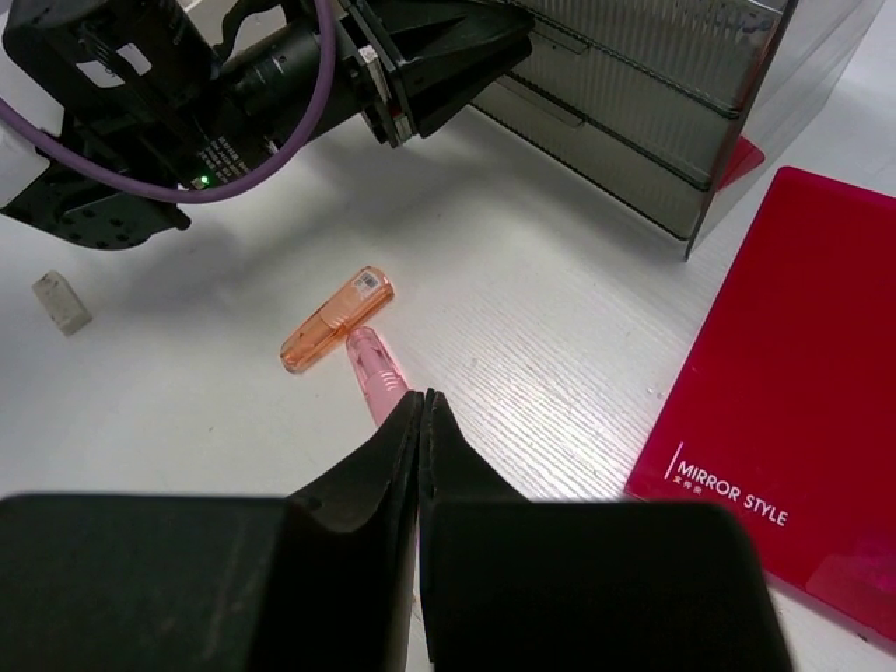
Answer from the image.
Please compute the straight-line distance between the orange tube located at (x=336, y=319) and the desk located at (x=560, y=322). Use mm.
About 141 mm
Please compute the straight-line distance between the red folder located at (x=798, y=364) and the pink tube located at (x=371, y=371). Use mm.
About 239 mm
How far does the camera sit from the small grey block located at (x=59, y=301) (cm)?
About 40.1 cm
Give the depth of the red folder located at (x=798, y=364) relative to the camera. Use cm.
About 29.4 cm
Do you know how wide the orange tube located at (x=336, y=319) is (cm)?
About 2.7 cm
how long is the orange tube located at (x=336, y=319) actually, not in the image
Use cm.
About 8.7 cm
